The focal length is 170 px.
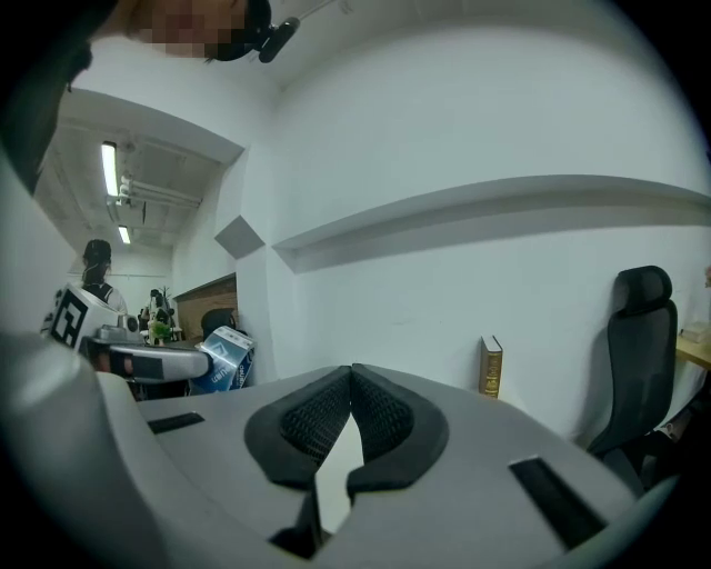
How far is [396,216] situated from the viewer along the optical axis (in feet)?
2.361

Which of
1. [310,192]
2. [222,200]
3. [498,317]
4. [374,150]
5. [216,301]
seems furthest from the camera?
[216,301]

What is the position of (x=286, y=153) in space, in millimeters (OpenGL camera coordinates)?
(-469, 864, -921)

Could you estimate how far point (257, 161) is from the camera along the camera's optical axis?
905mm

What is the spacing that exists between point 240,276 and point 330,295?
71.1cm

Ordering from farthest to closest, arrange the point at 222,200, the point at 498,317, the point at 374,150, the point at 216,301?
the point at 216,301 → the point at 222,200 → the point at 374,150 → the point at 498,317

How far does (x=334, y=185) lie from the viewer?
2.371ft

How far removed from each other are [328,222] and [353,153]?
1.178 feet

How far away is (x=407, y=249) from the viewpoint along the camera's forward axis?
0.712 metres

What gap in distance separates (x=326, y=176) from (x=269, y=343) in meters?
0.962

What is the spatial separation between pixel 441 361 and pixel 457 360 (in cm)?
6.5

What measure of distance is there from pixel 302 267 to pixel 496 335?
104.3 centimetres

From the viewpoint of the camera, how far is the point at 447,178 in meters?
0.505

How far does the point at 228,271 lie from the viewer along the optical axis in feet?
5.048

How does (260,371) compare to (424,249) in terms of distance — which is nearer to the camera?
(424,249)

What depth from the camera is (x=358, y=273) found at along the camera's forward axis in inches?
32.46

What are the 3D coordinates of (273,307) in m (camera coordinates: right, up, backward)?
(-0.483, -0.149, -0.927)

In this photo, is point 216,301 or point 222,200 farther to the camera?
point 216,301

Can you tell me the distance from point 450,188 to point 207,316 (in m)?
1.667

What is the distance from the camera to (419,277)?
2.255 ft

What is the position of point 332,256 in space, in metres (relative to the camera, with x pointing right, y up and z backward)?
(-0.125, 0.141, -0.898)

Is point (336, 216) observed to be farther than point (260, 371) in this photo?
No

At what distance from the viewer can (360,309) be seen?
817 millimetres
